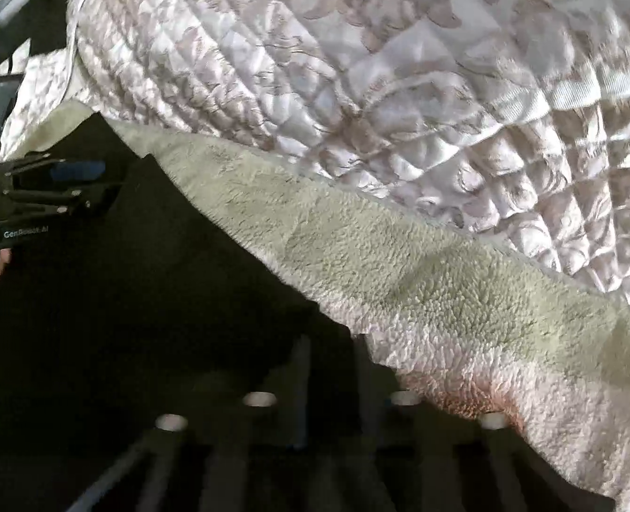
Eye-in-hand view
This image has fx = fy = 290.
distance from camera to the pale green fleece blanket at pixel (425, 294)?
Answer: 5.3 in.
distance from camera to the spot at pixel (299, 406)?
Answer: 2.8 in.
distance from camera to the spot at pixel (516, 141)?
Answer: 5.2 in.
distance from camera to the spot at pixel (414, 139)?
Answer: 6.5 in.
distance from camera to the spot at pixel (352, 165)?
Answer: 8.1 in.
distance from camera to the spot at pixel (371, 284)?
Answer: 5.5 in.
